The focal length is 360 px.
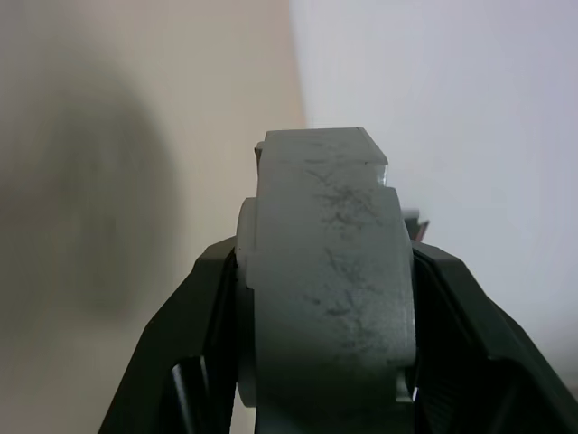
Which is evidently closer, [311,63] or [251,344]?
[251,344]

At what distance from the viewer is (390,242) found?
0.07 metres

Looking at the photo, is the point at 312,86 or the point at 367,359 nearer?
the point at 367,359

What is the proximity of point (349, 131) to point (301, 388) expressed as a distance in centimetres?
7.0

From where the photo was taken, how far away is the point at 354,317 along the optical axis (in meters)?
0.06

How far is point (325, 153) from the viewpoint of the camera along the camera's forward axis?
91 mm

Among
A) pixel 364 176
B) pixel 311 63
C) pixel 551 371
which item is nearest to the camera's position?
pixel 551 371

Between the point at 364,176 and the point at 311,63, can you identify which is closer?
the point at 364,176

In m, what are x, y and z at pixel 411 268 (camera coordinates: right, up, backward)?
(0.024, -0.010, -0.071)

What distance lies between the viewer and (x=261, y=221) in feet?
0.24

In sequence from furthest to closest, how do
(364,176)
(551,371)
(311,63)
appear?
(311,63), (364,176), (551,371)

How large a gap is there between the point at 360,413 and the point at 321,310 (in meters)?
0.02

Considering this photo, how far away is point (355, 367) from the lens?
0.06m

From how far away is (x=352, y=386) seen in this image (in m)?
0.06

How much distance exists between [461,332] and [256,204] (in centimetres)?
4.6

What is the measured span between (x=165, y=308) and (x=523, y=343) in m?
0.06

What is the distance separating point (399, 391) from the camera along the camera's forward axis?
6.1 cm

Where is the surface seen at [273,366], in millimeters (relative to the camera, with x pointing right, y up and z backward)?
(-3, -27, -63)

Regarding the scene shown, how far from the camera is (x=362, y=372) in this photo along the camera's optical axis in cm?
6.2

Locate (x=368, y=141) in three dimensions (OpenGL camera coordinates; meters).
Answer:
(0.022, 0.020, -0.097)

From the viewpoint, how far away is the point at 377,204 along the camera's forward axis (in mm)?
76
